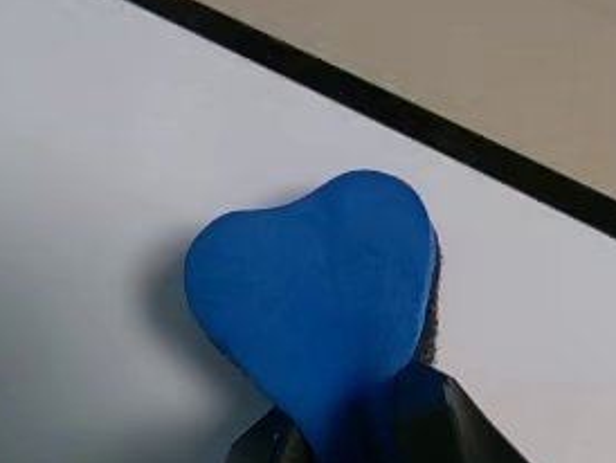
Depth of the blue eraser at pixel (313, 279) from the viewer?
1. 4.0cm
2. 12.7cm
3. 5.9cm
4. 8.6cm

2

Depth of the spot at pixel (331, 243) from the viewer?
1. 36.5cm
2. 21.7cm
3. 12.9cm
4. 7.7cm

3

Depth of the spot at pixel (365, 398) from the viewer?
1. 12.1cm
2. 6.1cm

1

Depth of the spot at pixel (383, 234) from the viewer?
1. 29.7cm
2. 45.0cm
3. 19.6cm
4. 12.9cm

4

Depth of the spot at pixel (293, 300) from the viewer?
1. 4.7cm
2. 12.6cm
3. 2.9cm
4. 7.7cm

2

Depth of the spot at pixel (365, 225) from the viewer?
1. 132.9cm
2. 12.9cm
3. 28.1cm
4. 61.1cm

2

